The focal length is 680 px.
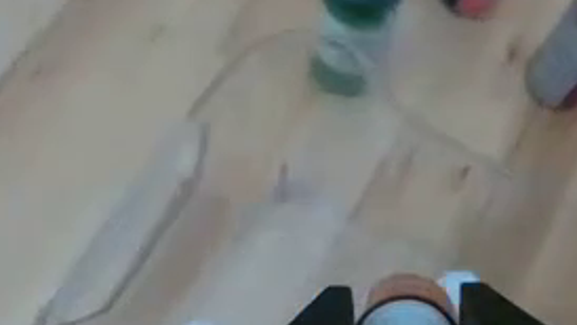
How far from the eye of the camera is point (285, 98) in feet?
1.118

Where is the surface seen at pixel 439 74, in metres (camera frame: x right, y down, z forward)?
(0.078, -0.045, 0.350)

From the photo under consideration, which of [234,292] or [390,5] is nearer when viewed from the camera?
[390,5]

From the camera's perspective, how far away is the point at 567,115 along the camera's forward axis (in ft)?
1.134

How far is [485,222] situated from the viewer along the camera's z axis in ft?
1.050

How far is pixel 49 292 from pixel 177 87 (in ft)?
0.367

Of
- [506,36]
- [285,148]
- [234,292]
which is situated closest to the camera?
[234,292]

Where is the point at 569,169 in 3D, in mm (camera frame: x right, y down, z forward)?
(142, 4, 333)

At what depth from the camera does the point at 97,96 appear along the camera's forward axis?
0.337 m

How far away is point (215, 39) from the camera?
35.3 cm

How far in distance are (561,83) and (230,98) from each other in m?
0.162

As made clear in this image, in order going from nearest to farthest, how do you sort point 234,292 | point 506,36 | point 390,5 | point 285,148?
point 390,5
point 234,292
point 285,148
point 506,36

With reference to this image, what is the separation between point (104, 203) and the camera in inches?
12.46

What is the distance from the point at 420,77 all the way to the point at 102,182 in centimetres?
16.4

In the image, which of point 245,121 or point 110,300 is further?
point 245,121

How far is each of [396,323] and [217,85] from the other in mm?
257

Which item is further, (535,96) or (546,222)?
(535,96)

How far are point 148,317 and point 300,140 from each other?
10.8 cm

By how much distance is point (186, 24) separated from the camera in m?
0.355

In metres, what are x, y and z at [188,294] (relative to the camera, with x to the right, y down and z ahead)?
(-0.043, 0.058, 0.301)

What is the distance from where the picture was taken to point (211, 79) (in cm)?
34.3

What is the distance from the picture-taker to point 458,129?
0.339m

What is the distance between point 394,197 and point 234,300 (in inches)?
3.51
